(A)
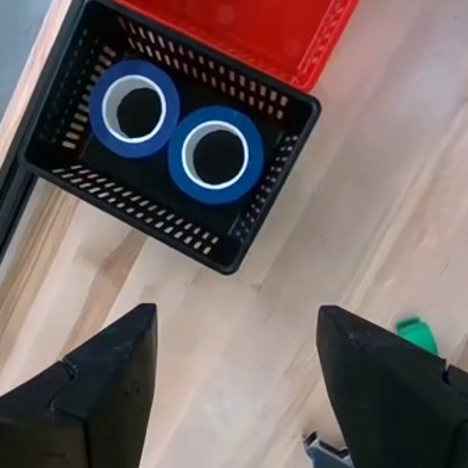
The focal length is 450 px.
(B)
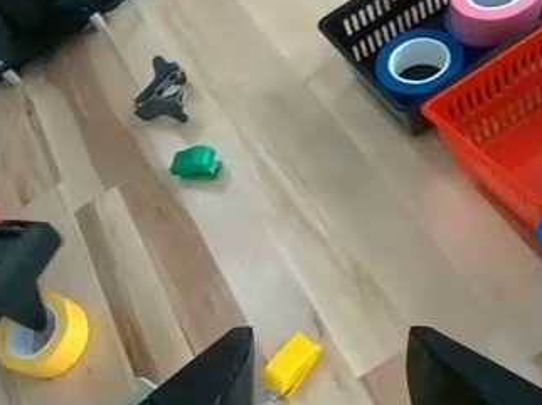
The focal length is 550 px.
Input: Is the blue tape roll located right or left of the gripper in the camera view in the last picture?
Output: right
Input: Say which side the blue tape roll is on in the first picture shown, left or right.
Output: left
